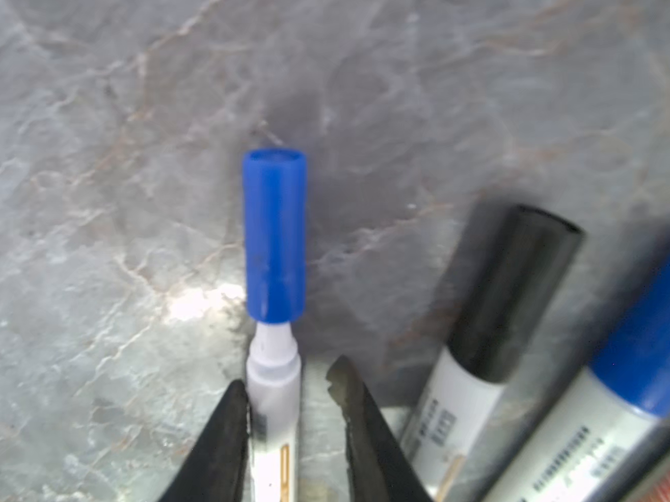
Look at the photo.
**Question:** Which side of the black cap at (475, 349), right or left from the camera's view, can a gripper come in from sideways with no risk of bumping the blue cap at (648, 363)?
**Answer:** Left.

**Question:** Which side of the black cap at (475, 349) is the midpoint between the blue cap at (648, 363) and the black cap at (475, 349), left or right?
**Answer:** Right.

